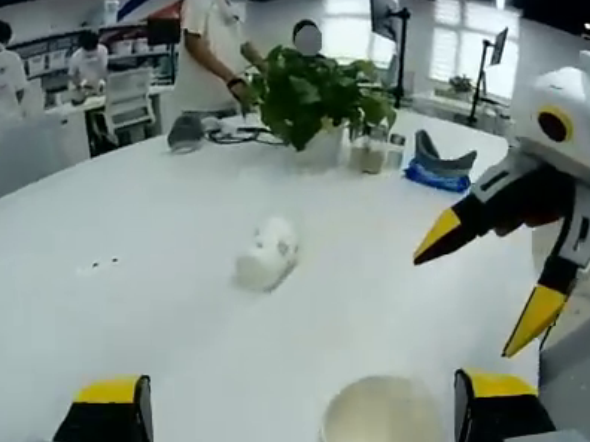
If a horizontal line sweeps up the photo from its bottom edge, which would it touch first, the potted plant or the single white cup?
the single white cup

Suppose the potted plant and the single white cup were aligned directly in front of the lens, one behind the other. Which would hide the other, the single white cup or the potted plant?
the single white cup

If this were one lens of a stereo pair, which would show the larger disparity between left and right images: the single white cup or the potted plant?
the single white cup

